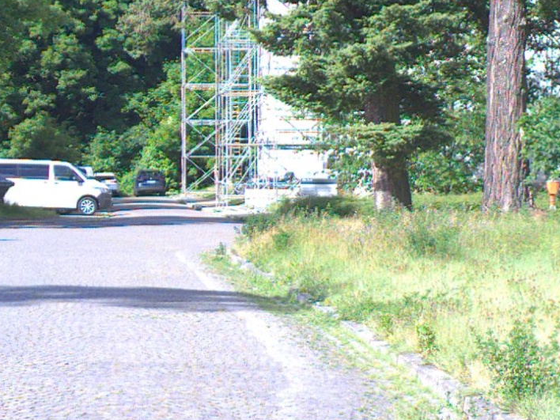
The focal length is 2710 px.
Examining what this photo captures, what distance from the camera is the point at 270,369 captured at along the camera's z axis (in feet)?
69.0

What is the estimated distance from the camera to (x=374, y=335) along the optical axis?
25.9 meters

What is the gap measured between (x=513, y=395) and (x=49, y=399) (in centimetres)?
308

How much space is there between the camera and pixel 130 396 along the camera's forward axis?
59.7 ft

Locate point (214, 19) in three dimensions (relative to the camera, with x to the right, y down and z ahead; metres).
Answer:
(-1.42, -4.14, 59.22)

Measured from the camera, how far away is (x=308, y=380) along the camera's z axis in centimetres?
2038

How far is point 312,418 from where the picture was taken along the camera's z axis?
56.6ft

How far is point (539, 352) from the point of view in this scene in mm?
20699

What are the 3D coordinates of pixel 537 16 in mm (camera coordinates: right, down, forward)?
(5314, -3966, 56045)

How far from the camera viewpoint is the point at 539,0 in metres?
56.1

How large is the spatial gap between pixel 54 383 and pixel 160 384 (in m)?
0.77

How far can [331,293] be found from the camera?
3276 cm

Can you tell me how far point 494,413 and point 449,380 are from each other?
3.61 metres

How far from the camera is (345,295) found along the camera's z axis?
3129cm

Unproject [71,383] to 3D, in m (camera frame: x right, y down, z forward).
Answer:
(-1.50, 1.23, 19.45)
